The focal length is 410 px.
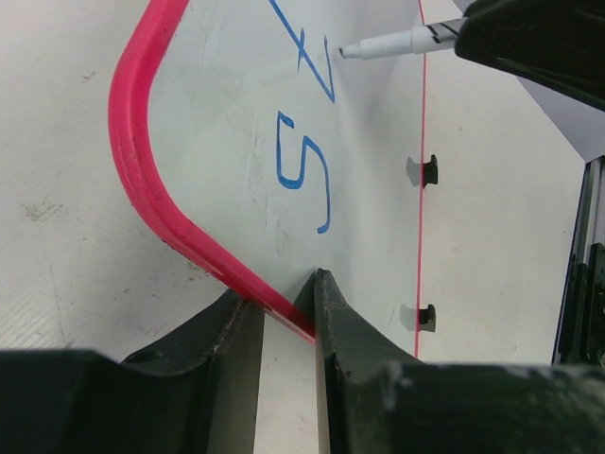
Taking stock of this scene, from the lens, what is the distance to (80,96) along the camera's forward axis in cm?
26.9

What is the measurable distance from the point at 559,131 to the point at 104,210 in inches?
27.07

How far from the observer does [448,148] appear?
47.2cm

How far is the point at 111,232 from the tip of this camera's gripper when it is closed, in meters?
0.152

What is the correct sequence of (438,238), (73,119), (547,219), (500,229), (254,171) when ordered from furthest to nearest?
(547,219)
(500,229)
(438,238)
(73,119)
(254,171)

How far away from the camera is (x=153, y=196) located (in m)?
0.076

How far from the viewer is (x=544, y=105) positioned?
67.0 cm

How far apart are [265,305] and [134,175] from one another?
51 mm

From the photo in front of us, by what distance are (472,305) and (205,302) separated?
0.270m

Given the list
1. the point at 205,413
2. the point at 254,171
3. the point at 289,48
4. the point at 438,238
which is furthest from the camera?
the point at 438,238

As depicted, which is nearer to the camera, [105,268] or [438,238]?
[105,268]

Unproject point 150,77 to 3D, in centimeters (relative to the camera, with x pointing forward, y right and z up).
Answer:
(7.6, -2.8, 2.8)

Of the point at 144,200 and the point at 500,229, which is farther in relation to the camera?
the point at 500,229

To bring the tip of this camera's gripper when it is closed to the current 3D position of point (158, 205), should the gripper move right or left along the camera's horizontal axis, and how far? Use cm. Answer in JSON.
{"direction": "left", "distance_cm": 2.2}

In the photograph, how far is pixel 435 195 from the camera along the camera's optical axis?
16.91 inches

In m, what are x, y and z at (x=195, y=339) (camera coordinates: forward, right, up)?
(0.083, -0.022, -0.023)

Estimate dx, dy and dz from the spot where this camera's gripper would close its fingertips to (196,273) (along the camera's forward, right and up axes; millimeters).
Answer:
(120, -65, -12)

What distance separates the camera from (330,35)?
0.170 meters

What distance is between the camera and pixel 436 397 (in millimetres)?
31

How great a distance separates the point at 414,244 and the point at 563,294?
257 millimetres

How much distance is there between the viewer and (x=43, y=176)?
24.1 centimetres

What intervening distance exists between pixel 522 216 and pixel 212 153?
50.8cm

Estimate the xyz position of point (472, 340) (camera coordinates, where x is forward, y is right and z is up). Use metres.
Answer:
(0.386, 0.161, -0.107)

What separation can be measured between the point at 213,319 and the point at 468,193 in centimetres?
42.6

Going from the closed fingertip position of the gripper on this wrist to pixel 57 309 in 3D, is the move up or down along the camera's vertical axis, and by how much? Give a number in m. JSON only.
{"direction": "down", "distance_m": 0.027}

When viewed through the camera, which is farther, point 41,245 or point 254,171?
point 41,245

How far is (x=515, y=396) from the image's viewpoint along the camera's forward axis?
0.031m
